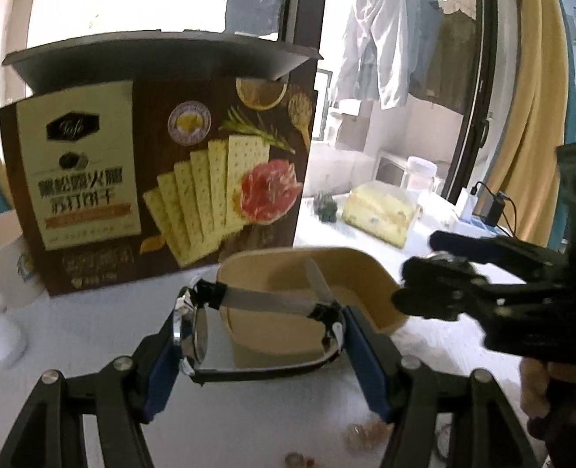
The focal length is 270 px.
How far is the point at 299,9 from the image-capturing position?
0.401 m

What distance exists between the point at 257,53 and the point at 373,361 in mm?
263

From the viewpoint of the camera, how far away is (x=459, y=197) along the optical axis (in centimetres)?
50.4

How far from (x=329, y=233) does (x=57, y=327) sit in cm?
39.0

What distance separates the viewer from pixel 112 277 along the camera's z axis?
0.245 metres

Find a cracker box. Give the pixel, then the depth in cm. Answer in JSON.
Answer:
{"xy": [163, 176], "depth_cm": 22.6}

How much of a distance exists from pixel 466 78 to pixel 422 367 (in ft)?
4.186

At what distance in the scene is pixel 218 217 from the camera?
284 mm

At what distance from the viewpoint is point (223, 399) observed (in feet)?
0.585

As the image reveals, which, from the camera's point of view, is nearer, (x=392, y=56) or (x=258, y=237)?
(x=258, y=237)

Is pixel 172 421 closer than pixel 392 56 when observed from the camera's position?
Yes

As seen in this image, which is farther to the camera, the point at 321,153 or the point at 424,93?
the point at 321,153

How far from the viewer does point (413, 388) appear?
2.60 inches

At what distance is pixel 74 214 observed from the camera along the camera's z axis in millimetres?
191

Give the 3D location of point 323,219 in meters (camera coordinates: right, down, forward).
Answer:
(0.059, -0.024, 0.448)

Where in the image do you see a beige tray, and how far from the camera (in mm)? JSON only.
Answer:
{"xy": [360, 274], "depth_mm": 290}

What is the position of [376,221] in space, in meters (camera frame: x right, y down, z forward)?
(0.143, -0.020, 0.418)

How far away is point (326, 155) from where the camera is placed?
218.5 centimetres

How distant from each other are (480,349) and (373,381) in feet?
0.911
